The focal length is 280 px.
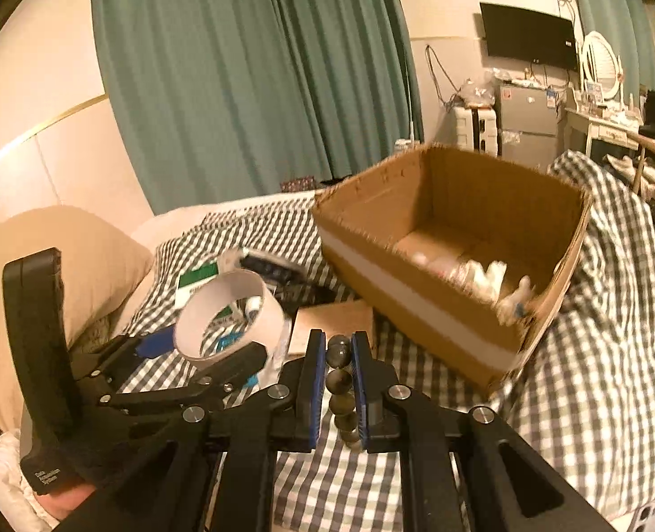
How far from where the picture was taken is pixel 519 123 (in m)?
1.188

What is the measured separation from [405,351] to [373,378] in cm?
23.9

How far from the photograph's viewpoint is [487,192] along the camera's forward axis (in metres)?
0.343

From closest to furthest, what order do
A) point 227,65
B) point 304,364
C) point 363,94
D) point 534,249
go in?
point 304,364 < point 534,249 < point 227,65 < point 363,94

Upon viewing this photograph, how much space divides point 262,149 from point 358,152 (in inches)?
36.55

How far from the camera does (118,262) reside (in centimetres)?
52.3

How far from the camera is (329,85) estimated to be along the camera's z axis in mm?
1868

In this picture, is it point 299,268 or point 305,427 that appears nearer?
point 305,427

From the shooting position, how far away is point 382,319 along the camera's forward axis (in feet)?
1.157

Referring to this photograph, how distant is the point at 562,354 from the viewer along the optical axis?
0.189 metres

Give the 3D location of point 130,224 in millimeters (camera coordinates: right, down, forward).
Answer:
(-725, -154, 816)

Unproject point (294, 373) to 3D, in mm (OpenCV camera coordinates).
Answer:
(-12, 38, 93)

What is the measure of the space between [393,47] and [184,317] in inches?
85.35

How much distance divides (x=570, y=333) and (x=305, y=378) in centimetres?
28.8

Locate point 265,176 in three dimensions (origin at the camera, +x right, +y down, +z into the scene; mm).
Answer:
(-382, -545, 1590)

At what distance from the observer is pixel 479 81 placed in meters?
1.364

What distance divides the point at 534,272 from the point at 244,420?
401 millimetres

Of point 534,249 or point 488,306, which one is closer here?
point 488,306

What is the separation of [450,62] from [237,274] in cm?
208.1

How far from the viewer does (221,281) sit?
0.212 m

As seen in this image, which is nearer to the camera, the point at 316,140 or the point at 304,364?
the point at 304,364

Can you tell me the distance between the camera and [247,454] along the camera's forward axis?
0.176ft

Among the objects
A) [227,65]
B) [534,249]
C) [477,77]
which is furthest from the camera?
[477,77]
